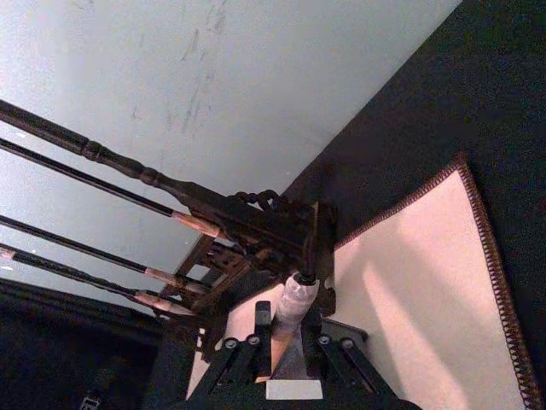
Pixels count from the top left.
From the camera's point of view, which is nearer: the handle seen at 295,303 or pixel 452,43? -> The handle seen at 295,303.
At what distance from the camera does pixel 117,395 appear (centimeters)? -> 93.9 centimeters.
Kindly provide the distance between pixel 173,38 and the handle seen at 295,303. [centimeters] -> 29.5 centimeters.
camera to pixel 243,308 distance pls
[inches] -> 17.2 inches.
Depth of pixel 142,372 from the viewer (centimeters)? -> 99.4 centimeters.
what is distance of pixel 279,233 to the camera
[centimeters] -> 26.9 centimeters.
